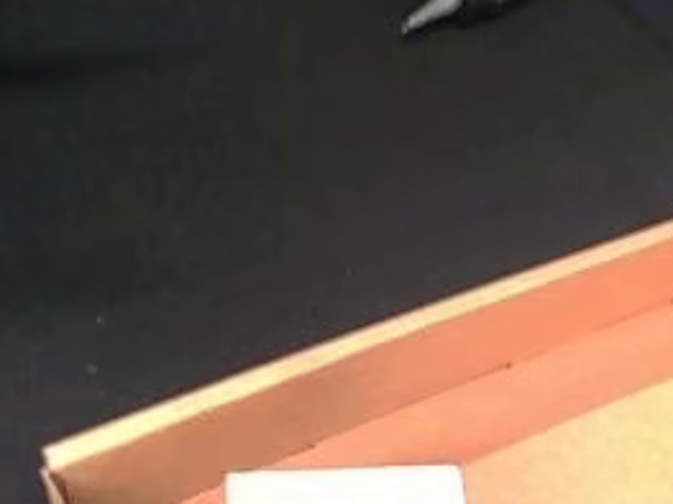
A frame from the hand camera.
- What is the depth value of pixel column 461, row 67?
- 37.3 cm
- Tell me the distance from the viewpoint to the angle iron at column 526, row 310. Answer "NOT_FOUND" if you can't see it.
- NOT_FOUND
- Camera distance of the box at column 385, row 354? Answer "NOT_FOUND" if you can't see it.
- 24.7 cm
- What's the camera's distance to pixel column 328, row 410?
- 25.3 cm
